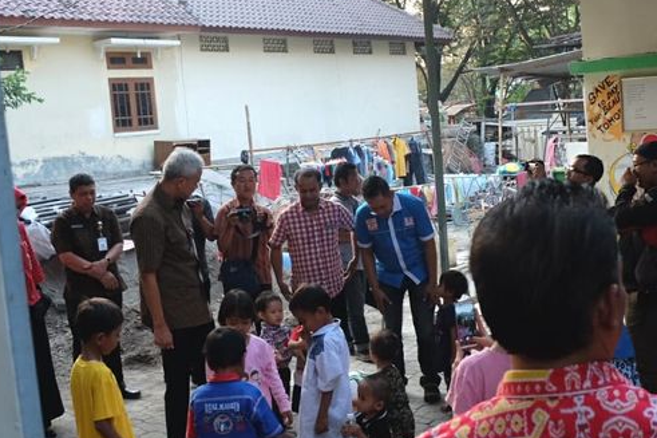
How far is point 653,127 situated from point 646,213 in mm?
4106

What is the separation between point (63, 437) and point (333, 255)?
2390mm

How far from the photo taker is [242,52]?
24.1 m

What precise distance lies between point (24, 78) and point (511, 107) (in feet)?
33.7

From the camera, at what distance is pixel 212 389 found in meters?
3.98

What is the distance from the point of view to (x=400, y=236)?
6727 millimetres

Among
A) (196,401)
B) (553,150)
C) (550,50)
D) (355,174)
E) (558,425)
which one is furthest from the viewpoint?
(550,50)

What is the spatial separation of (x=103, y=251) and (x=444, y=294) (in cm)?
261

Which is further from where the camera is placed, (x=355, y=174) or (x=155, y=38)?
(x=155, y=38)

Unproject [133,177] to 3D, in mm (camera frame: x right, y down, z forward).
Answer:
(-4587, -978, 21140)

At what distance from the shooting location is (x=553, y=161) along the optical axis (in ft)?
53.4

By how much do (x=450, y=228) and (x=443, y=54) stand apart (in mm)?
24452

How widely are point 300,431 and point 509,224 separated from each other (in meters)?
3.49

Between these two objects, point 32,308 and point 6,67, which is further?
point 6,67

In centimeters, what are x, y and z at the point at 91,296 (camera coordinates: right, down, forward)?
(-181, 59, 683)

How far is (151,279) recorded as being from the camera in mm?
5294

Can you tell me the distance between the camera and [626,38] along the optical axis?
9.27 meters

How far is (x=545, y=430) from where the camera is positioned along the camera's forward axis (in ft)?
4.43

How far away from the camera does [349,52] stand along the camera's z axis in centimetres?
2757

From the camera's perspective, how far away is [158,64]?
869 inches

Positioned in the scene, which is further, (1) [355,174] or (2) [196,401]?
(1) [355,174]

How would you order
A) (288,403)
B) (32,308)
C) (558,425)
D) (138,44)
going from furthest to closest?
(138,44), (32,308), (288,403), (558,425)

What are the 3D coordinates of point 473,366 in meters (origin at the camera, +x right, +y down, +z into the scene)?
(0.63, 0.65, 4.04)
